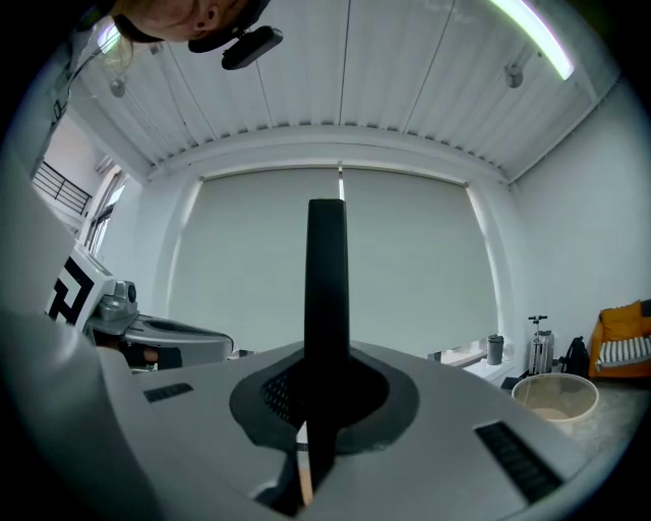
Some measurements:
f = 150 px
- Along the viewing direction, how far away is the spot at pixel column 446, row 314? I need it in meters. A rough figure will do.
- 1.19 m.
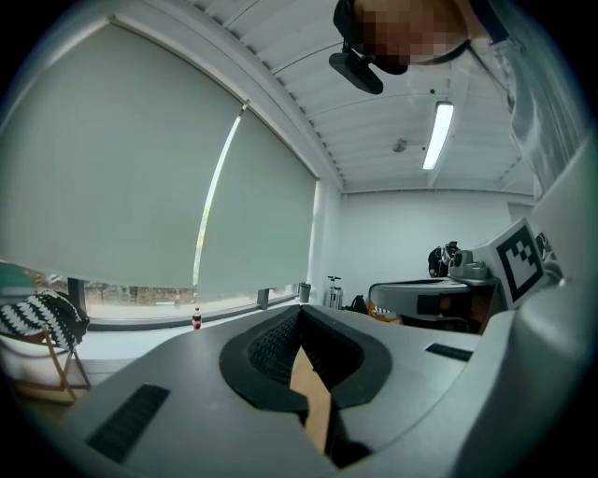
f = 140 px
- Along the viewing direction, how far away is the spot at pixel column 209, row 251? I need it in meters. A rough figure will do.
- 1.02 m.
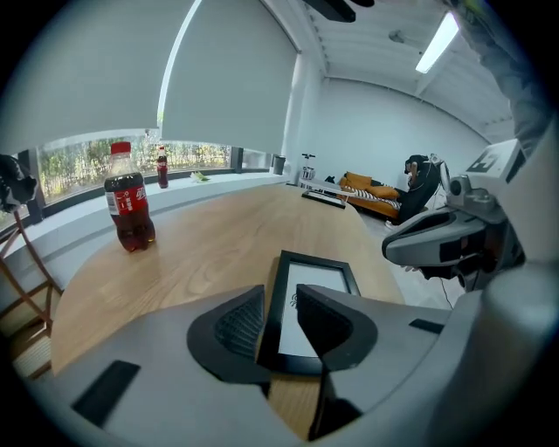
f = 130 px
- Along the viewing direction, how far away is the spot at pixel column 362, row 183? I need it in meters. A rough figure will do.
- 2.45 m.
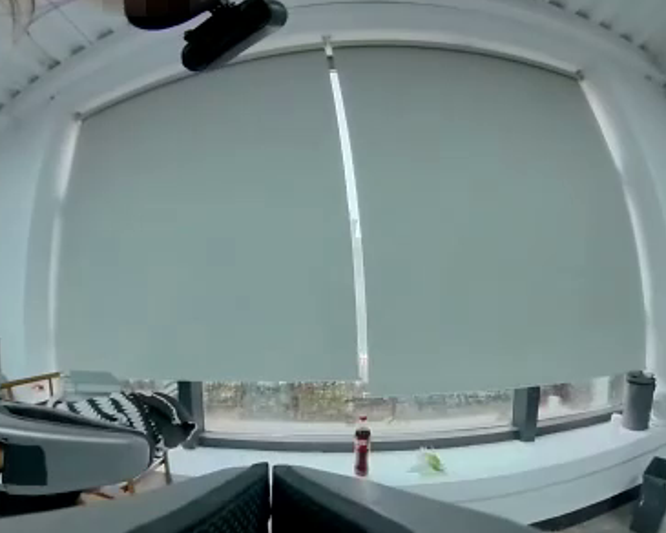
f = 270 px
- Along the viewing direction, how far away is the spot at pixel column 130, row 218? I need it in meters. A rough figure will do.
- 1.28 m.
